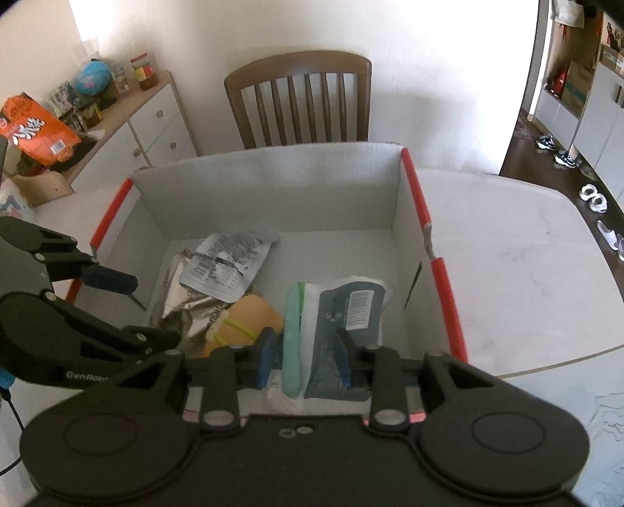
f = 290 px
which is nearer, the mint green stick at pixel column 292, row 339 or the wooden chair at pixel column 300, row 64 The mint green stick, it seems.
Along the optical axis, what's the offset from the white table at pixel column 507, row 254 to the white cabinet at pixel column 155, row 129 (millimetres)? About 495 mm further away.
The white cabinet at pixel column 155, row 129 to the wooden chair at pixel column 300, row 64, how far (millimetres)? Straight line: 501 mm.
